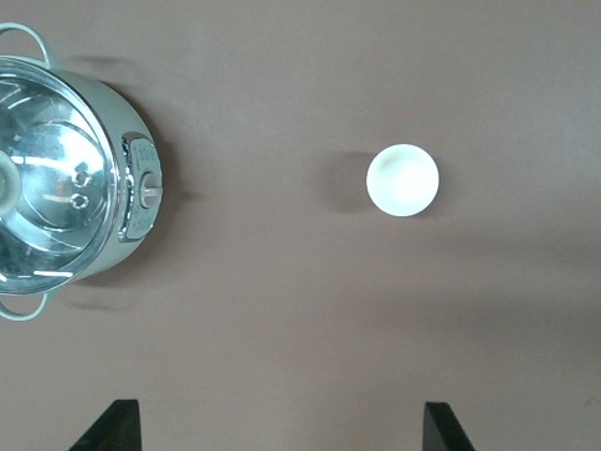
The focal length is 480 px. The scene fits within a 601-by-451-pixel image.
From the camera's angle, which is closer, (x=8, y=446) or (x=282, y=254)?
(x=282, y=254)

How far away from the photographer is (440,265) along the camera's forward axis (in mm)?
610

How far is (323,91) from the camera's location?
59.5 centimetres

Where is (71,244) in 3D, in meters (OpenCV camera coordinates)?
(-0.265, 0.022, 0.561)

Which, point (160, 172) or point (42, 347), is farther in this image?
point (42, 347)

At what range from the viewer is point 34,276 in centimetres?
52.7

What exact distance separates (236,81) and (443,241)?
0.327 metres

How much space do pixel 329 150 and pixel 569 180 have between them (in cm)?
29.8

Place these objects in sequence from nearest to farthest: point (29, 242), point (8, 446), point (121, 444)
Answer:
1. point (121, 444)
2. point (29, 242)
3. point (8, 446)

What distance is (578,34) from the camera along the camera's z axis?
1.853ft

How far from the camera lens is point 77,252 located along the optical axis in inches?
21.46

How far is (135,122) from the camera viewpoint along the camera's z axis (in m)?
0.561

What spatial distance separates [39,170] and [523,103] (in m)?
0.586

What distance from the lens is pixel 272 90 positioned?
0.600 m

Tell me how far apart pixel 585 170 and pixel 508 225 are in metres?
0.112

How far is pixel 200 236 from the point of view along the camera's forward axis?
2.064 ft

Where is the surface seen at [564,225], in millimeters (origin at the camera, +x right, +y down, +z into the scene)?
(330, 0, 592)
